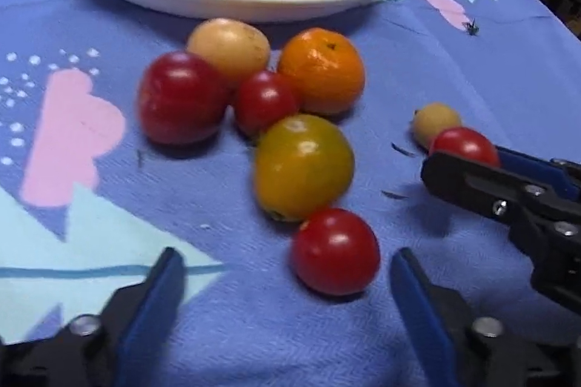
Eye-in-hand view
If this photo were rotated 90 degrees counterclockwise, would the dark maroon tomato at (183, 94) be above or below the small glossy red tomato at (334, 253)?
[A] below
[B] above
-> A
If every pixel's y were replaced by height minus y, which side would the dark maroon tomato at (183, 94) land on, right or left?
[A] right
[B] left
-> B
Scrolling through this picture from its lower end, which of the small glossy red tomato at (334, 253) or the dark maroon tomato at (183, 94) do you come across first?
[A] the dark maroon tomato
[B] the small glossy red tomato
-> B
